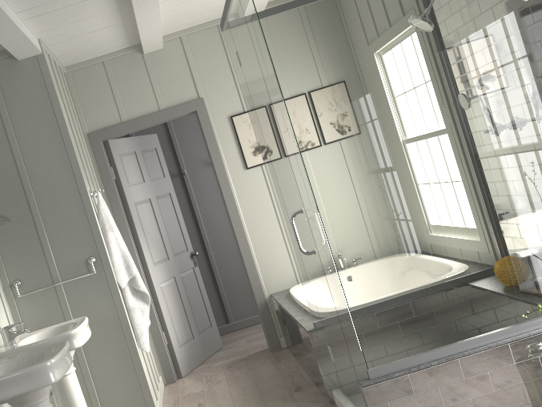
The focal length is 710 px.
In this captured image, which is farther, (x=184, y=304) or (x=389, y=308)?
(x=184, y=304)

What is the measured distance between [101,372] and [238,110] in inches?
95.9

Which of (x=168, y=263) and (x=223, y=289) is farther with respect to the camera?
(x=223, y=289)

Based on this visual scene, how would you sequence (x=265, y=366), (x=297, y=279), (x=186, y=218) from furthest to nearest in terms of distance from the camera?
(x=186, y=218) > (x=297, y=279) > (x=265, y=366)

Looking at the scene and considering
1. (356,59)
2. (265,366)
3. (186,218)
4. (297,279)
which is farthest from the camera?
(186,218)

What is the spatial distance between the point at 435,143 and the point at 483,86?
313 mm

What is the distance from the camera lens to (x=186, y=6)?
5.21 m

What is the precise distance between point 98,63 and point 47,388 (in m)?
3.18

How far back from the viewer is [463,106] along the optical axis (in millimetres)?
3162

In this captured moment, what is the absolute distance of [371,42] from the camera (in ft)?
10.2

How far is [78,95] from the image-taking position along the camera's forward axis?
226 inches

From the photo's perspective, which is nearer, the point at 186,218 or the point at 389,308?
the point at 389,308

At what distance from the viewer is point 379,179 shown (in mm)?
3116

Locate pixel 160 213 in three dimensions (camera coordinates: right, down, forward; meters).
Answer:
(-0.98, 0.09, 6.26)

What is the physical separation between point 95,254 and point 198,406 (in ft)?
4.30

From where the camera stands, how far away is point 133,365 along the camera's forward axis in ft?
15.8

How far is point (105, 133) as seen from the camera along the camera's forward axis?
5756mm

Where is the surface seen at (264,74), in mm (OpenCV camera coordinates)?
(-32, -597, 3309)

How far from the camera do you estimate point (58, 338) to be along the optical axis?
3962 mm

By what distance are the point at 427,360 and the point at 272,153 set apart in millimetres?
1330

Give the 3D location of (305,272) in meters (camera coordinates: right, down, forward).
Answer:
(0.19, 0.39, 4.00)

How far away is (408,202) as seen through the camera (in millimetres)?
3133

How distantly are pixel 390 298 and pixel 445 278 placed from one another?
25 centimetres
